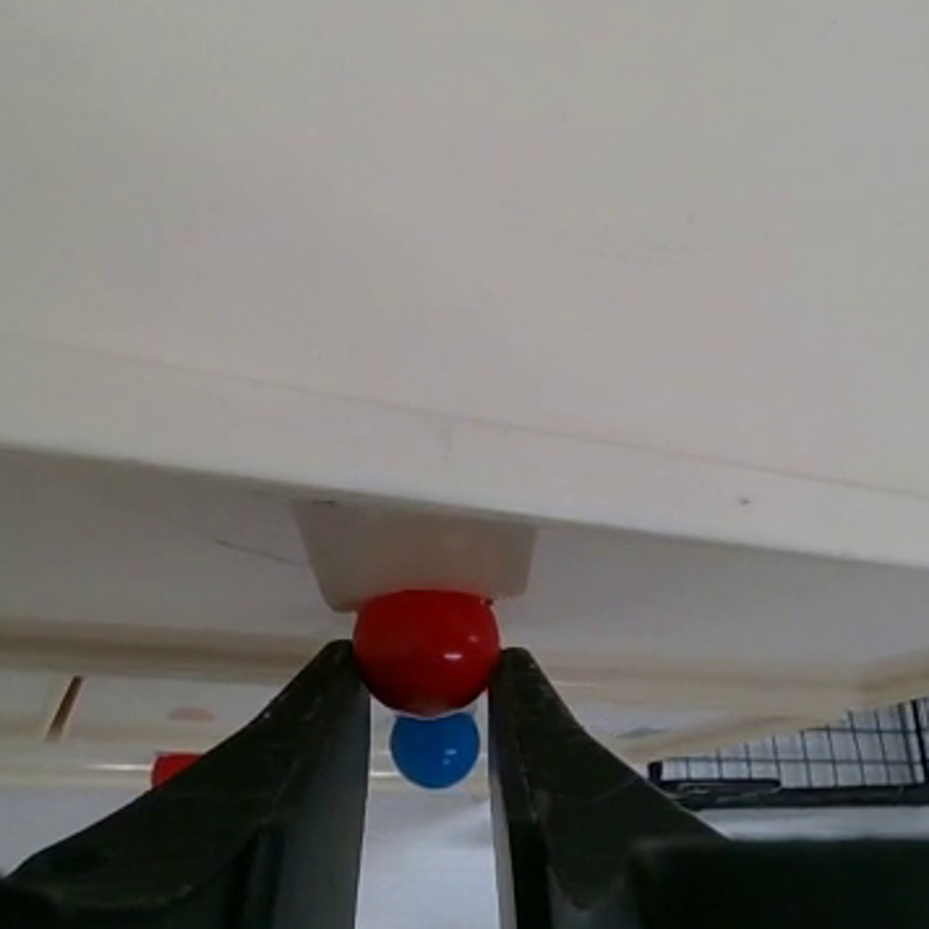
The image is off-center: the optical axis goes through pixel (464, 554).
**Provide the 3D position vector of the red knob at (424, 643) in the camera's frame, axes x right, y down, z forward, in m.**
(-0.005, 0.011, 0.126)

